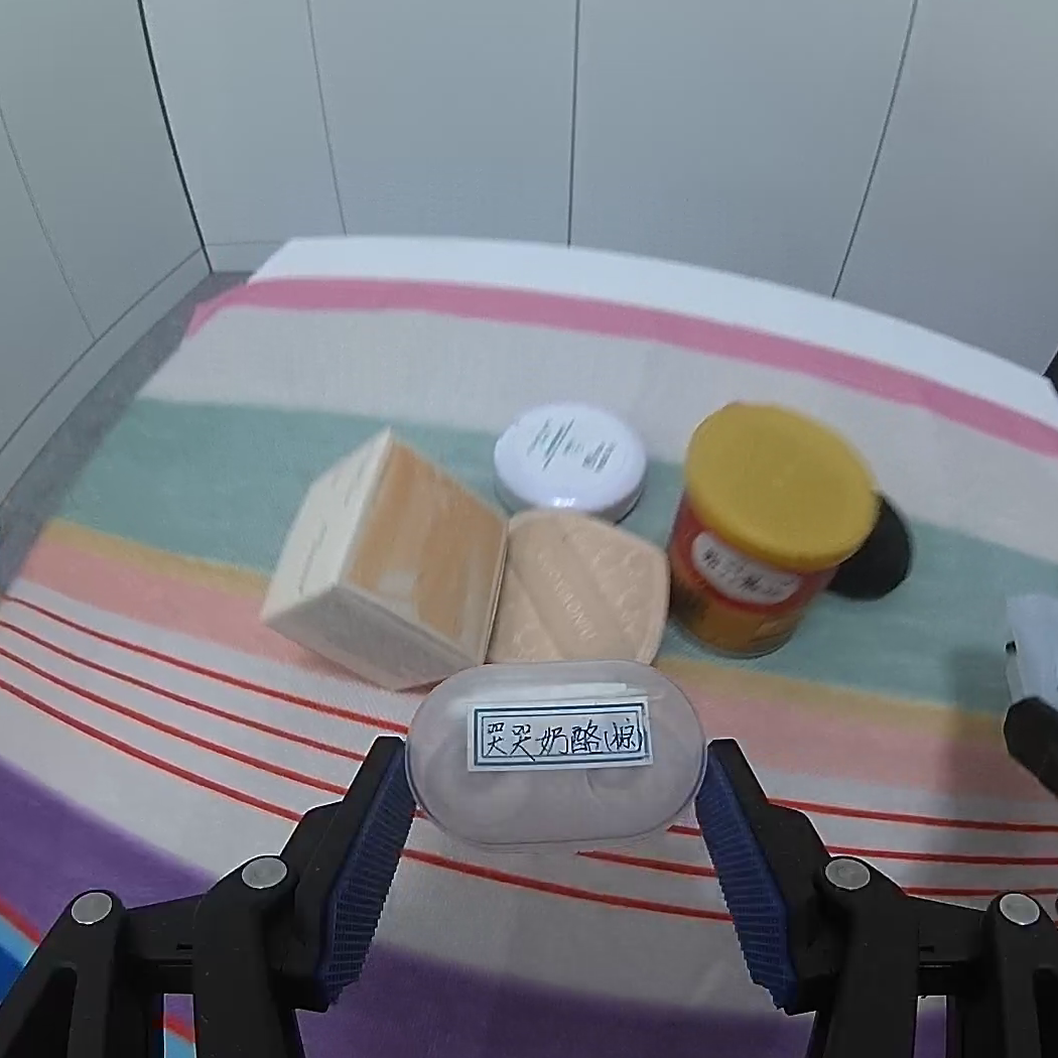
nearer the camera? the beige box at pixel x=395, y=561 or the white round jar at pixel x=571, y=460 -> It's the beige box.
Determine whether the peach compact at pixel x=581, y=591 or the striped cloth at pixel x=455, y=1025 is closer to the camera. -> the striped cloth
Work out how far the handwritten label at pixel x=556, y=753 is from the camera's viewpoint. -> 11.1cm, roughly.
I'd like to know the width of the white round jar at pixel x=571, y=460. -> Best guess: 5.7cm.
how far away is the yellow lid at pixel x=768, y=531 from the camera in this shot -> 15.1cm from the camera.
